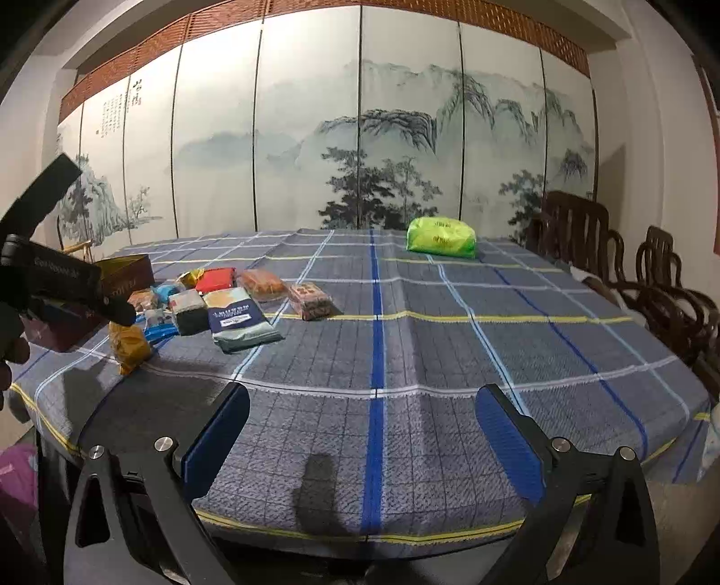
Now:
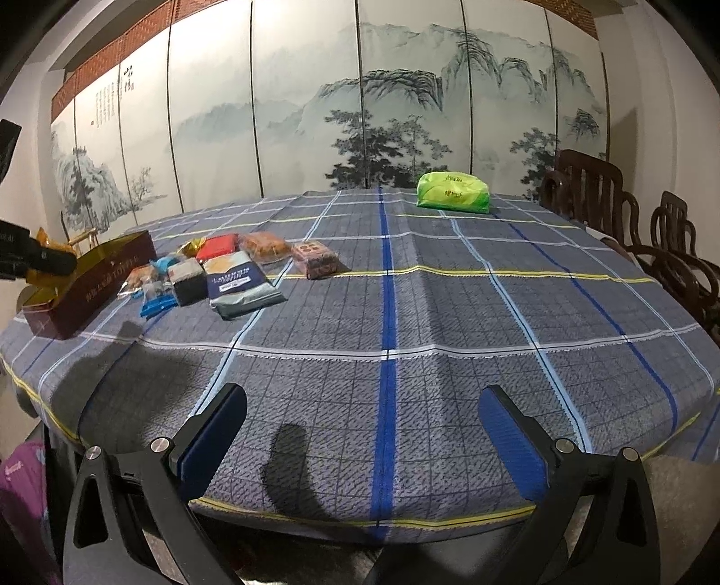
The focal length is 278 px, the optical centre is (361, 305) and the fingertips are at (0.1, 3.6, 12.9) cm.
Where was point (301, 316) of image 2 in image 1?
[298, 355]
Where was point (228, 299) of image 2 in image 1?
[230, 335]
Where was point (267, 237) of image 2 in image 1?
[265, 276]
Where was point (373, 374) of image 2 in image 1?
[363, 410]
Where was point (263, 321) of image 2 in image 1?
[262, 357]
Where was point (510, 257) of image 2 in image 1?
[492, 303]
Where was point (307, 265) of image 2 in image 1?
[303, 307]
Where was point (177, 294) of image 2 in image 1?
[179, 324]
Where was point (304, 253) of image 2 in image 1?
[301, 295]
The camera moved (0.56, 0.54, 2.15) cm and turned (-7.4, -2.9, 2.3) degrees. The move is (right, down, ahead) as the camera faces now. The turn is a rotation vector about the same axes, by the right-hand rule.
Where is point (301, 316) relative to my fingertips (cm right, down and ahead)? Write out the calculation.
Same point in image 1: (298, 355)
Lens distortion: too large to triangulate
Estimated depth ≈ 20.5 cm
Right of the camera = (x − centre x) × depth ÷ focal length = (301 − 361) × 20.5 ÷ 278 = -4.4 cm
Down from the camera = (y − centre y) × depth ÷ focal length = (316 − 305) × 20.5 ÷ 278 = 0.8 cm
From the fingertips = (right, down, depth) − fingertips = (-4.4, 0.8, 20.5) − (0.1, 3.6, 12.9) = (-4.5, -2.8, 7.6) cm
Between the fingers? no
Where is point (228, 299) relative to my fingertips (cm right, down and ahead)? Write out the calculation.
Same point in image 1: (230, 335)
Lens distortion: small
Without the rotation = (230, 335) rotated by (7.4, 2.9, -2.3) degrees = (248, 304)
Disparity in x = 248 − 228 = 20 px
Pixels from centre = 248 − 361 = -113 px
Depth = (focal length × move right − pixels from centre × move ahead) ÷ disparity = (278 × 0.56 − (-113) × 2.15) ÷ 20 = (155.68 − (-242.95)) ÷ 20 = 398.63 ÷ 20 = 19.9 cm
Right of the camera ≈ -10.3 cm
Down from the camera ≈ -0.4 cm
From the fingertips = (right, down, depth) − fingertips = (-10.3, -0.4, 19.9) − (0.1, 3.6, 12.9) = (-10.4, -4.0, 7.0) cm
Between the fingers? no
